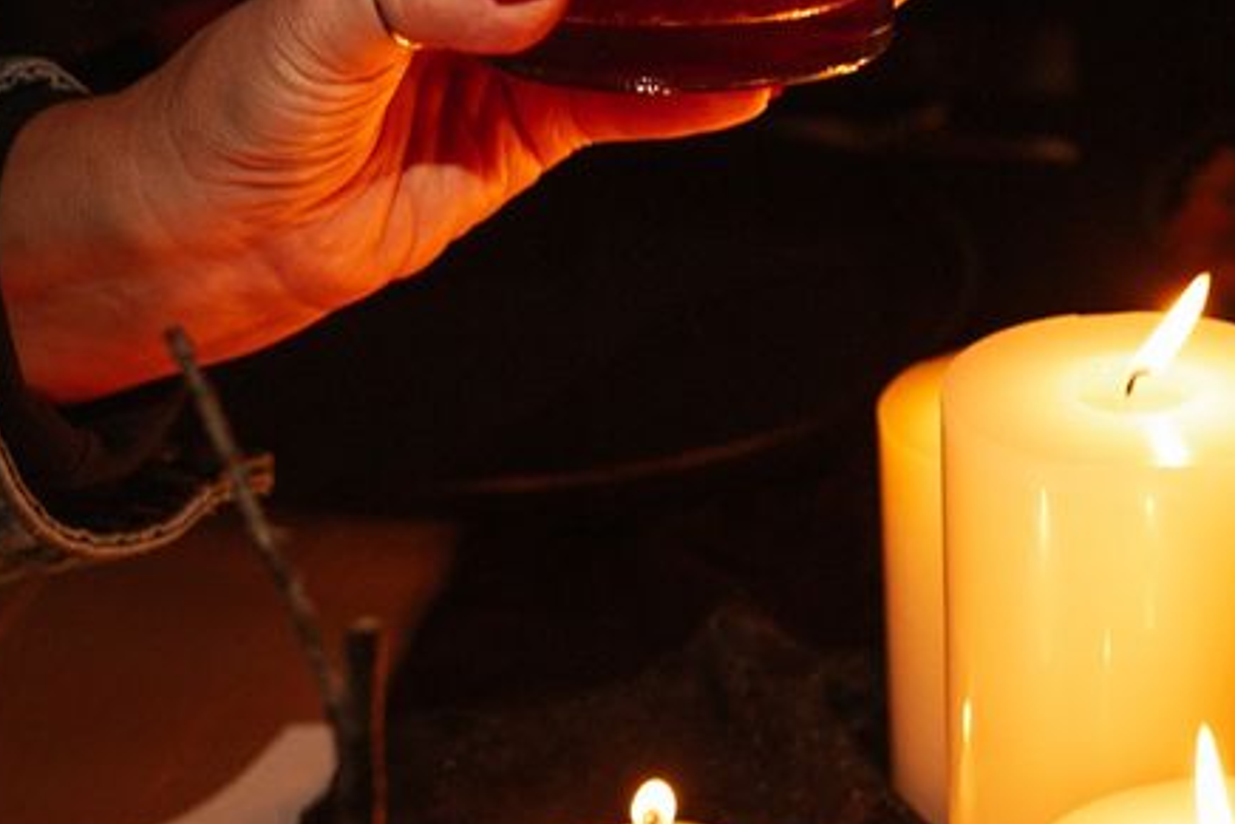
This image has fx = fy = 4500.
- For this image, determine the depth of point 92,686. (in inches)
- 37.7 in
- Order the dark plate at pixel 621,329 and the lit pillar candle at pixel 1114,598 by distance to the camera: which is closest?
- the lit pillar candle
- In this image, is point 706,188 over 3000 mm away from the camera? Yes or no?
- no
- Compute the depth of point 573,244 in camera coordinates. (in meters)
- 1.158 m
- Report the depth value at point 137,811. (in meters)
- 0.904 m
